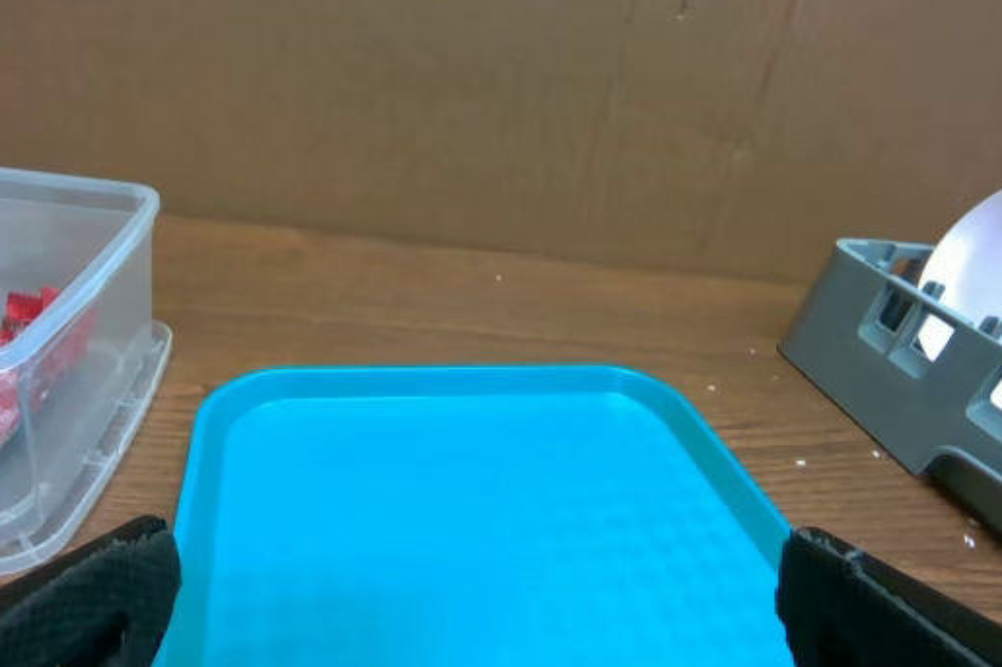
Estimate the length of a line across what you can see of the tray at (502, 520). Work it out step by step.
Actual size ≈ 30.3 cm
Edges: (178, 521), (785, 521)
Apparent size = 785 − 178 = 607 px
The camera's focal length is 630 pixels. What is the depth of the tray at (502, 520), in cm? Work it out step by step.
Distance = focal length × actual size ÷ apparent size = 630 × 30.3 ÷ 607 = 31.4 cm
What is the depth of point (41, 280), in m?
0.393
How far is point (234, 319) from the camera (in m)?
0.447
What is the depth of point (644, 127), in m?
0.584
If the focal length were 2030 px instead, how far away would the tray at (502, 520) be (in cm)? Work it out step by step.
Distance = focal length × actual size ÷ apparent size = 2030 × 30.3 ÷ 607 = 101.3 cm
